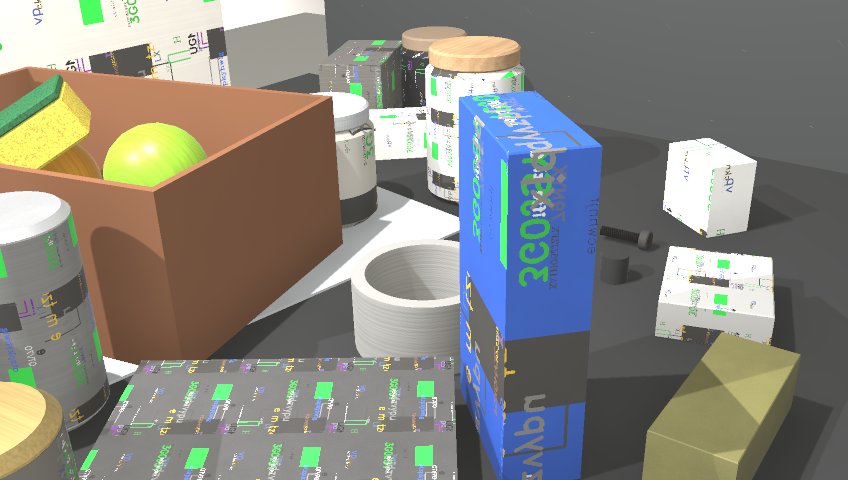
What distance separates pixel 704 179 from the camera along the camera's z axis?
66.6cm

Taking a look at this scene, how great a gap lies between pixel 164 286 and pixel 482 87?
322mm

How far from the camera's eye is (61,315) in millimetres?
443

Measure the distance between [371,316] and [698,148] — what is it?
0.333m

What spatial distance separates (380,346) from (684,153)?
32.1 cm

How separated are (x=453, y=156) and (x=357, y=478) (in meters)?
0.391

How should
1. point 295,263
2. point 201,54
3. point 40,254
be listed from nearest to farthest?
point 40,254 < point 295,263 < point 201,54

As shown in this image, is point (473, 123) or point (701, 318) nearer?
point (473, 123)

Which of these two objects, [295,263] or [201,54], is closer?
[295,263]

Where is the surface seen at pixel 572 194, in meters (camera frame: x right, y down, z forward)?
(0.062, -0.019, 0.360)

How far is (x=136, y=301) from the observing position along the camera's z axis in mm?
505

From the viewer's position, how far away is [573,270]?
37.5 centimetres

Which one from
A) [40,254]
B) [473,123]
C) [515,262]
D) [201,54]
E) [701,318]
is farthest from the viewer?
[201,54]

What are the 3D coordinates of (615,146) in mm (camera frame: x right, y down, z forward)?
(197, -96, 881)

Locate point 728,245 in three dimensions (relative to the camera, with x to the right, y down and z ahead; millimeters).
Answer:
(236, 4, 665)

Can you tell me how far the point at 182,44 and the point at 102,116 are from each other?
1.818 feet

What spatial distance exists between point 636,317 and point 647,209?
187 mm

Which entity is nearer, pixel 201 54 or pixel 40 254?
pixel 40 254

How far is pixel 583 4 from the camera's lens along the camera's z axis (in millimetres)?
958

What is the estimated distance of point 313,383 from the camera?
1.480 ft

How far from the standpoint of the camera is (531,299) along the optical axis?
377mm

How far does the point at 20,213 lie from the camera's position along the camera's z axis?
43.6cm

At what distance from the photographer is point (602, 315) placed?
22.55 inches
